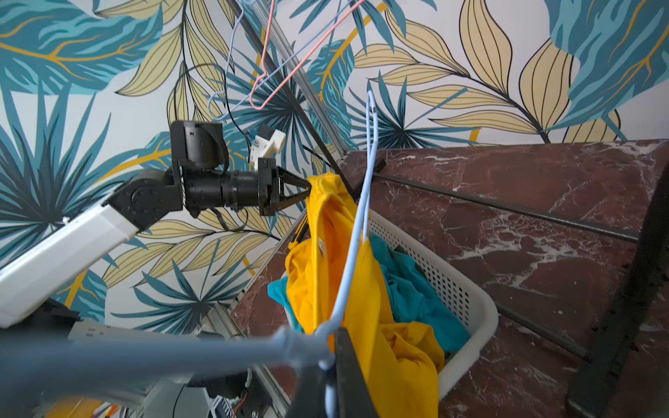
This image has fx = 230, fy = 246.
(1) How far is pixel (446, 302) from me, looking through this camera? Use a full sentence.
Solution: Relative to the camera, pixel (446, 302) sits at a depth of 397 millimeters.
(2) depth from camera for the white basket at (445, 286)
Use a full sentence.
Solution: From the viewpoint of this photo, the white basket at (445, 286) is 384 millimeters away.
(3) Say the depth of pixel (575, 168). Use a full sentence.
Solution: The depth of pixel (575, 168) is 458 millimeters.
